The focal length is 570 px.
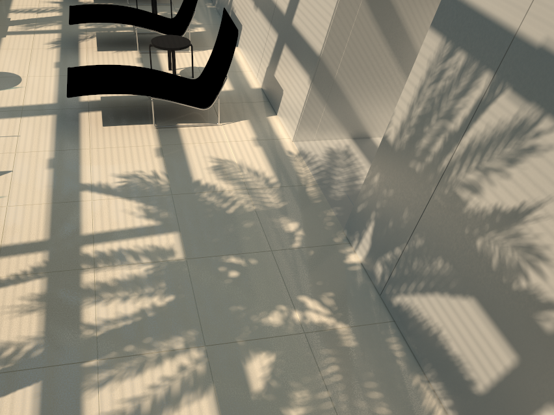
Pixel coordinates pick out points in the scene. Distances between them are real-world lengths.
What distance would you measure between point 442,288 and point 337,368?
1003 mm

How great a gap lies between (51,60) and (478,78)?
699 cm

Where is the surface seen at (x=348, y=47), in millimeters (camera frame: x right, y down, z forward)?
(823, -1796, 6959)

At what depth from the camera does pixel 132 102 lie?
8059 millimetres

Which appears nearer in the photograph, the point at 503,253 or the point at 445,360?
the point at 503,253

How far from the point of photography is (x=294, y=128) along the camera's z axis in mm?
7387

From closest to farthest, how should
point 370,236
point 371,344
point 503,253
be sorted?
point 503,253 < point 371,344 < point 370,236

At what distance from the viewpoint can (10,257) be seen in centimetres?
511

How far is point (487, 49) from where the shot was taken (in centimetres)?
420

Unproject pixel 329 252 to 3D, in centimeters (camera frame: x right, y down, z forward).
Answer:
(51, 44, 551)

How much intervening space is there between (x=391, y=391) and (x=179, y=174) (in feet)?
11.8

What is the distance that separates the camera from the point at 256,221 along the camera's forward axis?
19.3ft

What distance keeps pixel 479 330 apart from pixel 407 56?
4.29 meters

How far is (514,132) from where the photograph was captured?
3815 millimetres

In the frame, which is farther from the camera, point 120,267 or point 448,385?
point 120,267

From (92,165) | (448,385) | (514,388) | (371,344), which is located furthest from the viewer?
(92,165)

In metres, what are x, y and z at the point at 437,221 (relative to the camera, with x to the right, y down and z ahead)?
(1.23, 0.11, 4.41)

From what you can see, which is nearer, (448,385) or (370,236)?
(448,385)

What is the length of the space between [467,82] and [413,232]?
3.83 feet

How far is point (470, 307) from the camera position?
154 inches

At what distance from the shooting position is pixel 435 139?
15.1ft

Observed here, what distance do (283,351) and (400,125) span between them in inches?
86.9

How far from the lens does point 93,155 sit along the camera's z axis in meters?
6.78
